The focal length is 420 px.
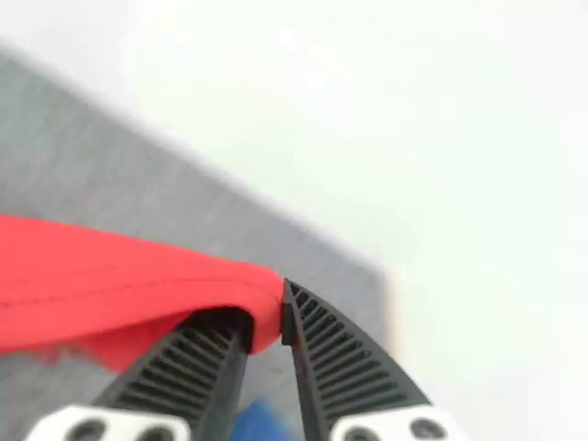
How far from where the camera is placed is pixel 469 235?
0.63 metres

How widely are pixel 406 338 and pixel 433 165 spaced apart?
27.9 centimetres

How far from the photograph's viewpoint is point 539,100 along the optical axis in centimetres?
47.9

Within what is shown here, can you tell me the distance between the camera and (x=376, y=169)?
573mm

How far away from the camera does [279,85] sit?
1.621 ft

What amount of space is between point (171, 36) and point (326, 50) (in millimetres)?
172

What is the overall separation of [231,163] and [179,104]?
0.346 ft

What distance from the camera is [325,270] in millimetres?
651

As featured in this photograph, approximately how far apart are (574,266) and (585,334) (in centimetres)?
8.1

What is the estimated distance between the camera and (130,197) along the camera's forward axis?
500 millimetres

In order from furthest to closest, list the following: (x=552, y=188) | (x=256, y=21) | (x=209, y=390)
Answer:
(x=552, y=188), (x=256, y=21), (x=209, y=390)

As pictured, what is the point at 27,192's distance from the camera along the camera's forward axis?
16.78 inches

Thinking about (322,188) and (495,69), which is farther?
(322,188)

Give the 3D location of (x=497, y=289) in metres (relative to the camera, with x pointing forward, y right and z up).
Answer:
(0.568, 0.281, -0.099)

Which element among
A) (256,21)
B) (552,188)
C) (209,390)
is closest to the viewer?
(209,390)

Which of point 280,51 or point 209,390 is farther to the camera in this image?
point 280,51

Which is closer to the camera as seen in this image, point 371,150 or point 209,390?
point 209,390

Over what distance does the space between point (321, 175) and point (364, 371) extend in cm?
50.5

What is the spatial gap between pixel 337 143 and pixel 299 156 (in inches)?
2.16

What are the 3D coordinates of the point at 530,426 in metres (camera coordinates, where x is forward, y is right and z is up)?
(0.471, 0.272, -0.238)

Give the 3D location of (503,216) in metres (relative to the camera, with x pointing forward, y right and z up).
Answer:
(0.598, 0.304, 0.001)

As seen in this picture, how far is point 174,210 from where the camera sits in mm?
529

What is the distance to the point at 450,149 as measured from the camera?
539 mm
